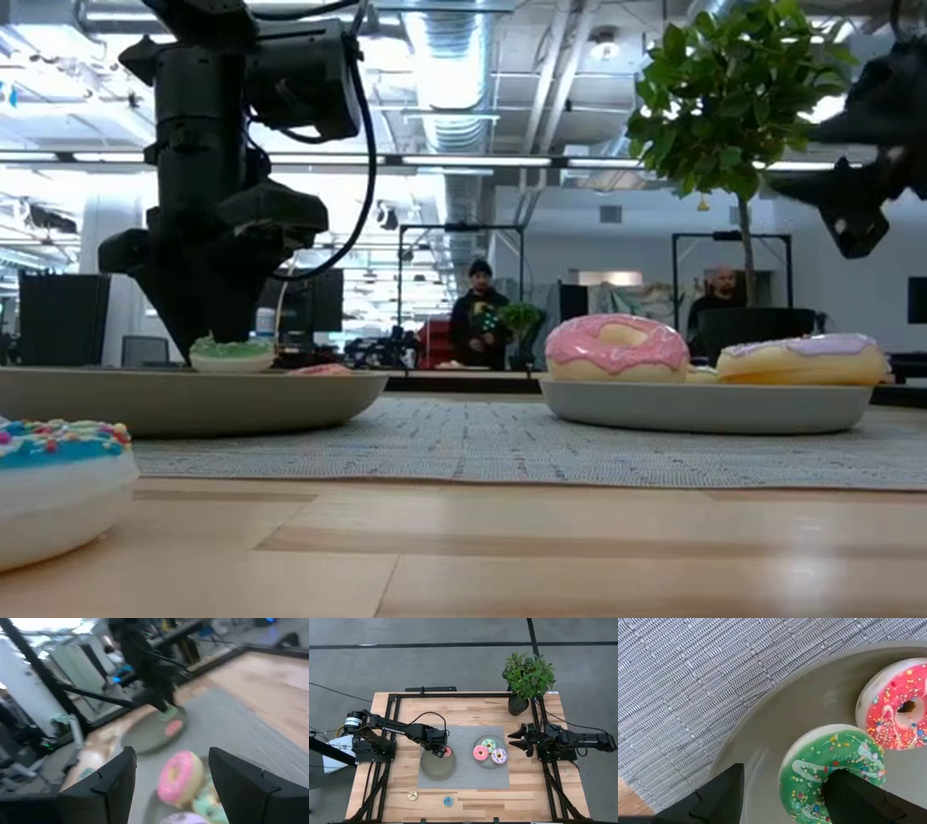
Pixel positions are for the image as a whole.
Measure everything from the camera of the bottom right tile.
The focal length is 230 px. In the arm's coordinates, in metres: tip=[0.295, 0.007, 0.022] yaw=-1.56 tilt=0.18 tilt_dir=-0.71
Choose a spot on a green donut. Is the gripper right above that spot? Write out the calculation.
Green donut: at (809, 779)
Spot straight below the gripper: (785, 774)
Error right in the picture ~ 0.008 m
Error up in the picture ~ 0.002 m
Picture right, in the arm's axes = (cos(yaw), sin(yaw)) = (cos(-1.56), sin(-1.56)) = (0.011, -1.000)
Picture up, in the arm's axes = (-sin(yaw), cos(yaw)) = (1.000, 0.011)
Move = error right * picture right + error up * picture up = 0.008 * (0.011, -1.000) + 0.002 * (1.000, 0.011) = (0.002, -0.008) m
New position = tip + move = (0.295, 0.007) + (0.002, -0.008) = (0.297, -0.001) m
Length of the move = sqrt(0.002**2 + (-0.008)**2) = 0.008 m
Lined up (within 0.02 m)? 0.008 < 0.02, so yes
